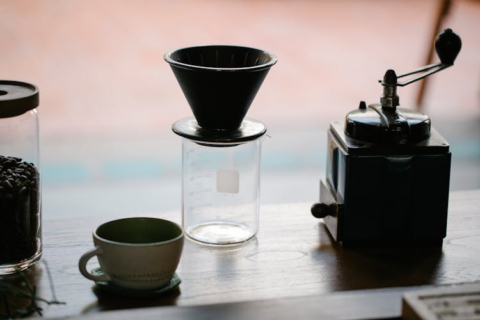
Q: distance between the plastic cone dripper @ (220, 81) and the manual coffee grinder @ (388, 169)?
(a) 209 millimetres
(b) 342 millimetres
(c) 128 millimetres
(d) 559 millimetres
a
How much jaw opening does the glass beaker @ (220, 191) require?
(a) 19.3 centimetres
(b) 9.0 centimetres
b
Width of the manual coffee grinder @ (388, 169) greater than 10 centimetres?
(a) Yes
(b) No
a
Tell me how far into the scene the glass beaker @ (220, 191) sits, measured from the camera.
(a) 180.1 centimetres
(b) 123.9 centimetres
b
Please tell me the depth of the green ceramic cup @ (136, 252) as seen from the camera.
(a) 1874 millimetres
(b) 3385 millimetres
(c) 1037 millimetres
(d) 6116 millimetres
c
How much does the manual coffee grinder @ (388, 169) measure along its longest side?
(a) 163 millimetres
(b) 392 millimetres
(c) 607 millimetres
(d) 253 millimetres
d
